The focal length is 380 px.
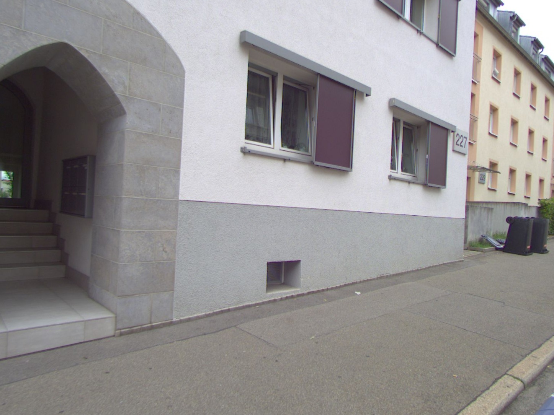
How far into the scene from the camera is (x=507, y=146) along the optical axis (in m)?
20.3

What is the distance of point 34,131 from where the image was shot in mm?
6830

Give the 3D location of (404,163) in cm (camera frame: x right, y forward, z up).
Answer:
(280, 853, 94)

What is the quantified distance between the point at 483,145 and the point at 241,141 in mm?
16748

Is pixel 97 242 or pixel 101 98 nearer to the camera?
pixel 101 98

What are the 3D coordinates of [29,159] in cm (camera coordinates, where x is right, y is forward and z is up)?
(-469, 698, 88)

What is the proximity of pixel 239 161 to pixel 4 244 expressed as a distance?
3.56m

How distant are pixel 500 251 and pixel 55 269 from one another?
10.9 meters

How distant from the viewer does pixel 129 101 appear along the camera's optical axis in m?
3.63

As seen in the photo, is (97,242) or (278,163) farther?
(278,163)

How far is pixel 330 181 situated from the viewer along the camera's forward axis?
586 centimetres

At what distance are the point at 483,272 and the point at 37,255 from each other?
796 cm

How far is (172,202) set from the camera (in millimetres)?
3986

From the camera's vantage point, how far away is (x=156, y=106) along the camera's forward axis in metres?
3.84

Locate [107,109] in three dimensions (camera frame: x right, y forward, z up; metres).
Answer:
(-1.75, 3.83, 0.97)

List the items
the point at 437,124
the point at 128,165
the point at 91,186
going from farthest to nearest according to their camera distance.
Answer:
the point at 437,124
the point at 91,186
the point at 128,165

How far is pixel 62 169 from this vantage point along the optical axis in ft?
16.8

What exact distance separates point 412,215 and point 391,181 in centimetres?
98

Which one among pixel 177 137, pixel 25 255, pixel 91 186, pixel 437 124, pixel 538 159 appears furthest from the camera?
pixel 538 159

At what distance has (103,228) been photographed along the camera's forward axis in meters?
3.95

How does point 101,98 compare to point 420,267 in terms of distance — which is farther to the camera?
point 420,267

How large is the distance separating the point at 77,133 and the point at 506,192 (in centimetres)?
2126

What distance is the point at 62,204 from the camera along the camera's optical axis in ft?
16.8
